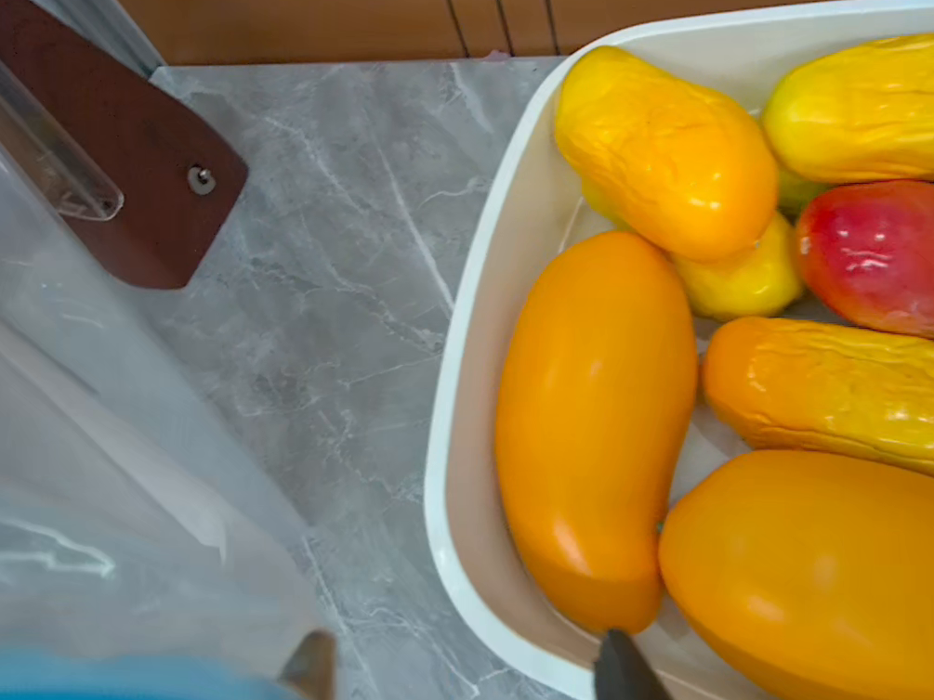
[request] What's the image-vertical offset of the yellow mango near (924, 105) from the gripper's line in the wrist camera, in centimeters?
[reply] up: 4.8 cm
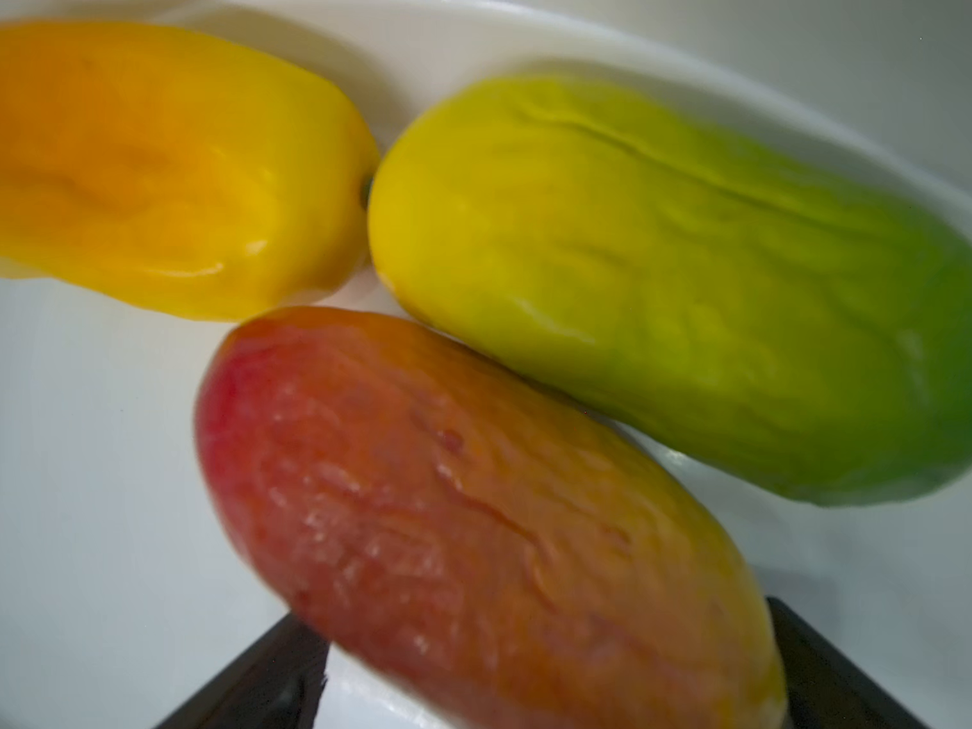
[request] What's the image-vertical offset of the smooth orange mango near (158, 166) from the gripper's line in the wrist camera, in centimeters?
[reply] up: 8.4 cm
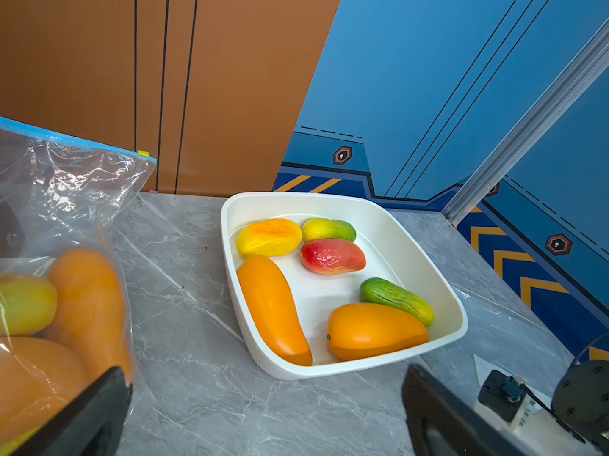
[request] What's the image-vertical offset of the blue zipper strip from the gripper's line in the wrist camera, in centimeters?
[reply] up: 3.9 cm
